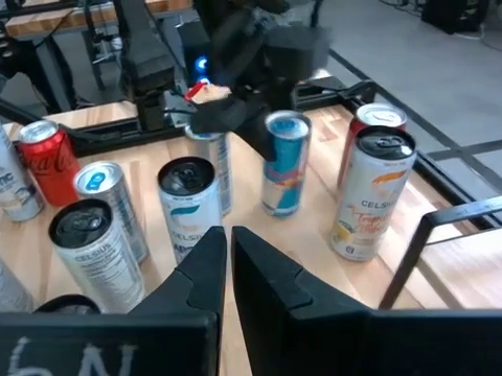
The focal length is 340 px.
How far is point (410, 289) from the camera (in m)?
0.368
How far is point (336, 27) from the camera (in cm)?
314.7
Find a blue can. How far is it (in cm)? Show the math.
Pixel: (288, 123)
Edge pixels: (264, 163), (306, 164)
Size in the image = sqrt((306 - 264)^2 + (164 - 163)^2) = 42 px
True size: about 4.8 cm
Depth = focal length * true size / size in the image = 340 * 4.8 / 42 = 38.9 cm
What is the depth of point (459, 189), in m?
0.450
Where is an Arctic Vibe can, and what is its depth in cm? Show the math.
Pixel: (187, 182)
Edge pixels: (164, 214), (218, 201)
Size in the image = sqrt((218 - 164)^2 + (214 - 201)^2) = 56 px
True size: about 5.1 cm
Depth = focal length * true size / size in the image = 340 * 5.1 / 56 = 31.0 cm
